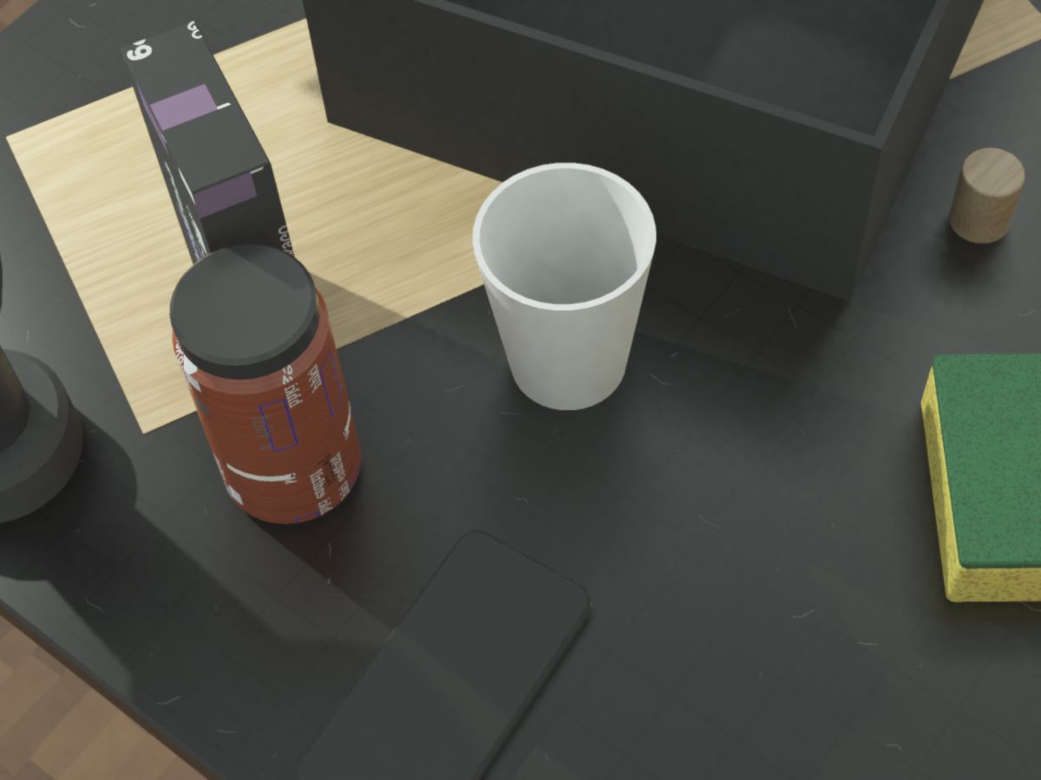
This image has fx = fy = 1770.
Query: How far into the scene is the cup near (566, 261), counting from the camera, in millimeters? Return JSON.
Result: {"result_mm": 859}
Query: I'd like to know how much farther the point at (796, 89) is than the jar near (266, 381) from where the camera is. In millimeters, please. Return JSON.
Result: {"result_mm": 230}
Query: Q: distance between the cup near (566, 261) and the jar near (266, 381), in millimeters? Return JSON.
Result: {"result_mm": 190}
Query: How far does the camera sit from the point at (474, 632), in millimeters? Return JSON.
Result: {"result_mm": 796}
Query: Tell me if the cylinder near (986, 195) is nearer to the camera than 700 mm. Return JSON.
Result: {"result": false}
